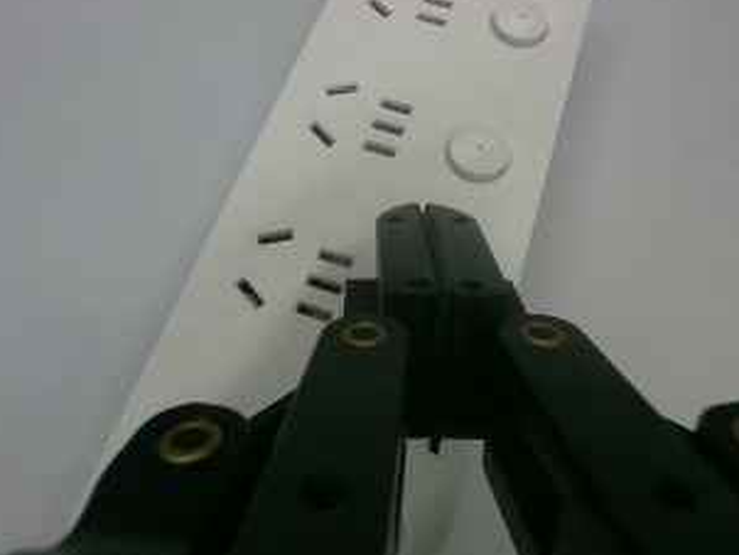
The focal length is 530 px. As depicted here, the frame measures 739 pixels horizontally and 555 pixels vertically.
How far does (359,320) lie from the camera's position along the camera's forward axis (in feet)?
0.256

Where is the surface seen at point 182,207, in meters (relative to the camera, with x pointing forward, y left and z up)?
(0.157, 0.054, 0.020)

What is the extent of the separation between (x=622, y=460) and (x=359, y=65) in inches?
4.56

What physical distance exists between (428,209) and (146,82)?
0.370 ft

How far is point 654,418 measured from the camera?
0.194 ft

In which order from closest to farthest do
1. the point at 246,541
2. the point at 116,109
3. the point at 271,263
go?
1. the point at 246,541
2. the point at 271,263
3. the point at 116,109

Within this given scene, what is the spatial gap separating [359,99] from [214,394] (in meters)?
0.078

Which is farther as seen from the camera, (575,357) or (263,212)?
(263,212)

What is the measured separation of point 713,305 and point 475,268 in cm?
9.7

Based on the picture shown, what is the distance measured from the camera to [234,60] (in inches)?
6.97

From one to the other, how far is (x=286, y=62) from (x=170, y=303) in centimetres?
8.7

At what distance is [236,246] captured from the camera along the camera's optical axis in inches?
4.74

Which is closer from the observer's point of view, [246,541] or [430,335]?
[246,541]

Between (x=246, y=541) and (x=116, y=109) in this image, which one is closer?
(x=246, y=541)

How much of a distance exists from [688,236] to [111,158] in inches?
6.82

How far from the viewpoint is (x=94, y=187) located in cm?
16.0

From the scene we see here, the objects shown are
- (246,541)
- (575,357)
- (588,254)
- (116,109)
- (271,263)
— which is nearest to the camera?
(246,541)

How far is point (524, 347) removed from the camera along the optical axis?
0.072m

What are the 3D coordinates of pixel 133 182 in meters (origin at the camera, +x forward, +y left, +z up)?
(0.161, 0.070, 0.028)

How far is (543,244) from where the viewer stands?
15.1 cm

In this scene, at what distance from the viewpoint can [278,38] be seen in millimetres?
180

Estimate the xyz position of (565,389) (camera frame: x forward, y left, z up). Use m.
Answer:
(0.064, -0.024, -0.014)

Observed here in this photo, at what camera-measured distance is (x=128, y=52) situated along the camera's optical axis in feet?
0.588
